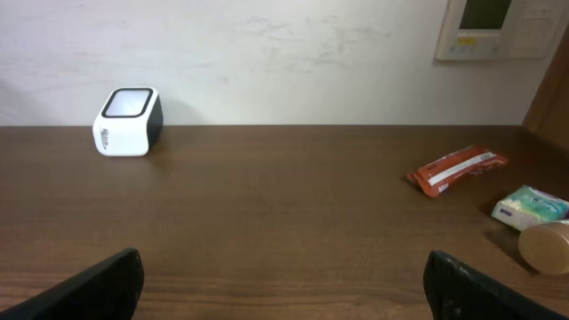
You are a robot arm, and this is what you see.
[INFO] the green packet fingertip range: 38.3 cm.
